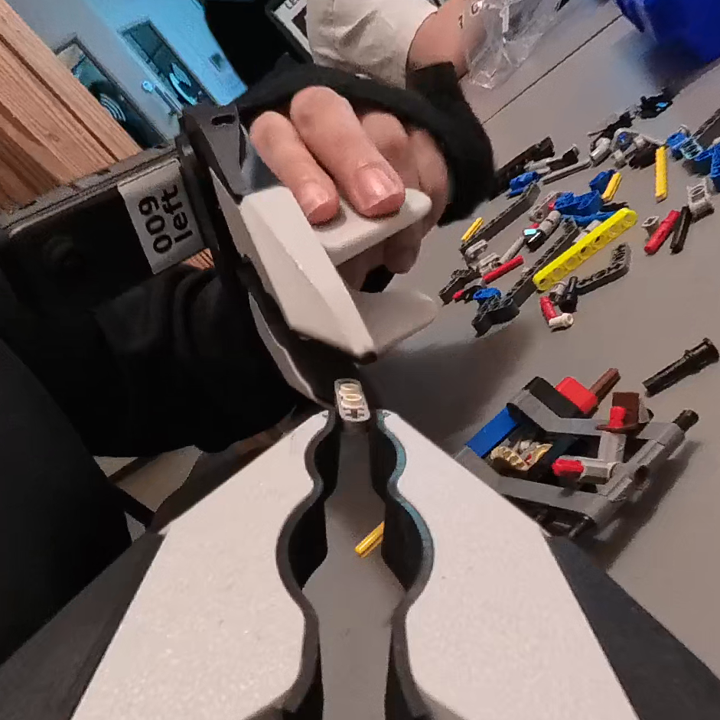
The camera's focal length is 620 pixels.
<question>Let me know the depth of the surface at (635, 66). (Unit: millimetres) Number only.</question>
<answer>514</answer>
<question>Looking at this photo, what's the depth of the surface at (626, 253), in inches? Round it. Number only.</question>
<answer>12</answer>
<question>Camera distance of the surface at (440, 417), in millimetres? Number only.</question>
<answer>302</answer>
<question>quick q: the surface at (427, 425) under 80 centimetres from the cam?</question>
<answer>yes</answer>
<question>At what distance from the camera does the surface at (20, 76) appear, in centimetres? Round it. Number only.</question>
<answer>87</answer>
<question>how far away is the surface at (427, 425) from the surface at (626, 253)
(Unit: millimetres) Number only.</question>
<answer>119</answer>
